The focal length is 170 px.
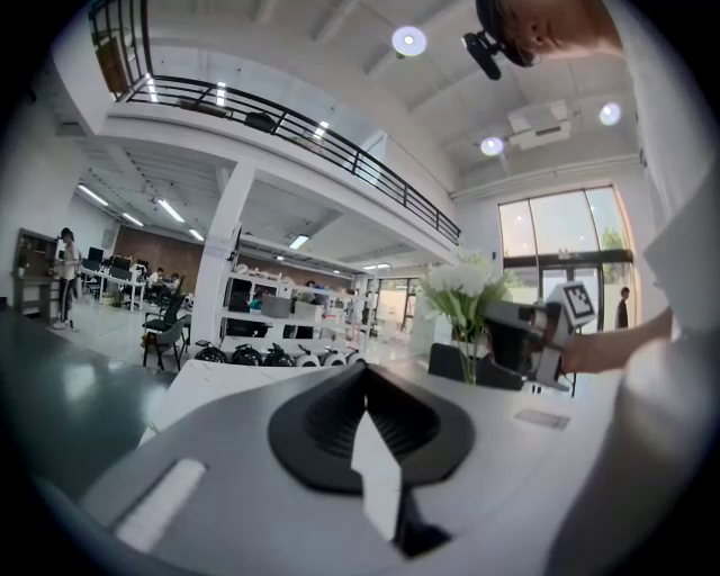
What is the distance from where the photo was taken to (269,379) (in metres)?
0.545

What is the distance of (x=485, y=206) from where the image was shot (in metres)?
4.387

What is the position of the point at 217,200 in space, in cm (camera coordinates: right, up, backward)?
(-283.8, 162.3, -255.2)

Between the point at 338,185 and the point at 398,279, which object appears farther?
the point at 398,279

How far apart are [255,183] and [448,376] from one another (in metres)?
3.537

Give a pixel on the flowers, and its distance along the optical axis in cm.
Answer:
(462, 282), 20.9 cm

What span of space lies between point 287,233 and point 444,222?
13.491 ft

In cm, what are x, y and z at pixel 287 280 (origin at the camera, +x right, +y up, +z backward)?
(-93.2, 3.1, -202.0)

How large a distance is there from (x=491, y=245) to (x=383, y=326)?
4665 millimetres

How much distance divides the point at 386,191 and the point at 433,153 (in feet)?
8.422

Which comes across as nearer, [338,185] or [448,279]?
[448,279]

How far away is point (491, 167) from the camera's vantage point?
4.004 m

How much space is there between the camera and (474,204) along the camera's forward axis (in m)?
4.660

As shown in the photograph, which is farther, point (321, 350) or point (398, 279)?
point (398, 279)

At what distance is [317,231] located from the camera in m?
3.366

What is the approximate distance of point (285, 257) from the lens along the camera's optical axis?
245.2cm

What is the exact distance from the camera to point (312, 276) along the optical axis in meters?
7.006

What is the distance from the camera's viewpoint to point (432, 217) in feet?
13.298
